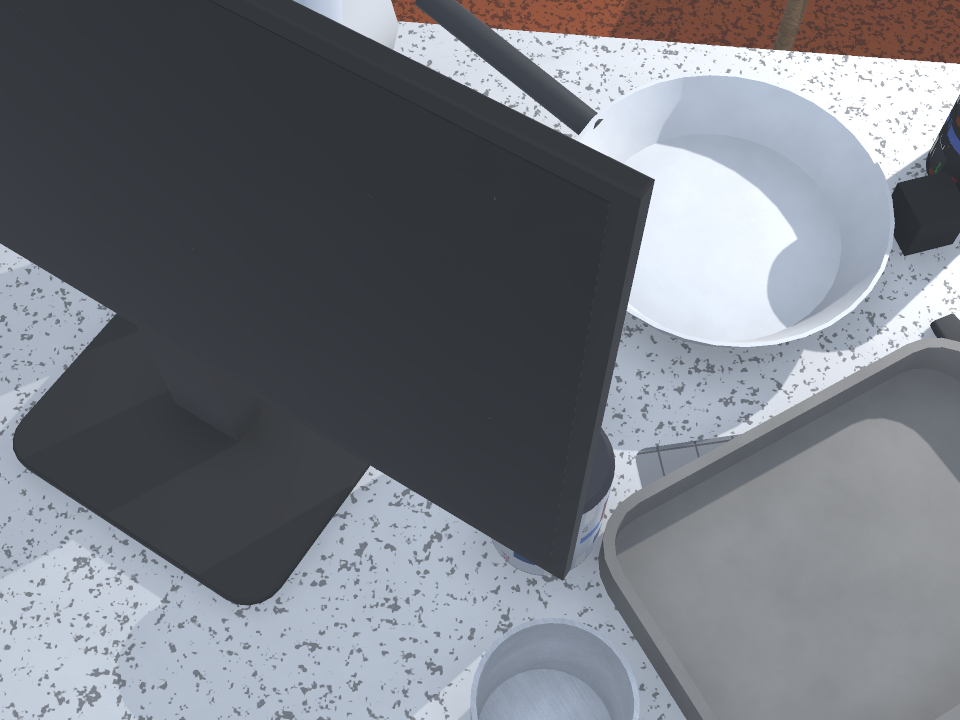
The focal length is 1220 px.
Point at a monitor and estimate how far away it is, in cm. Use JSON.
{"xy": [305, 281], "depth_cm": 51.5}
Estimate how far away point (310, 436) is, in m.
0.831
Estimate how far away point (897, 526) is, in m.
0.809
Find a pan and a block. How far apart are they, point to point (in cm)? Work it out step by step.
Pan: at (726, 196), depth ≈ 93.2 cm
Block: at (926, 213), depth ≈ 88.2 cm
Difference in the image plane ≈ 13.6 cm
Depth difference = 93.2 − 88.2 = 5.0 cm
Distance = √(difference in the image plane² + depth difference²) = √(13.6² + 5.0²) = 14.5 cm
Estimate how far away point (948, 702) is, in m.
0.755
